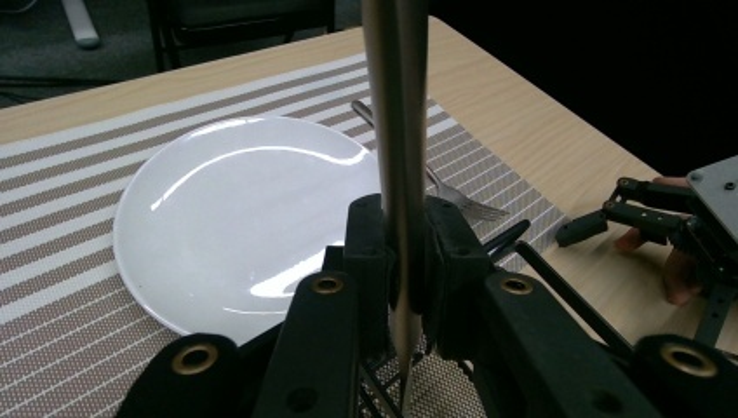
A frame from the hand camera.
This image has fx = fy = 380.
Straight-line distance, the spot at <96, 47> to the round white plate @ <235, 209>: 1.51m.
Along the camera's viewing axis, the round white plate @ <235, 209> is 0.28m out.
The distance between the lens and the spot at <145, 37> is 1.44m.
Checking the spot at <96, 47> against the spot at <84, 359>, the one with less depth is the spot at <84, 359>.
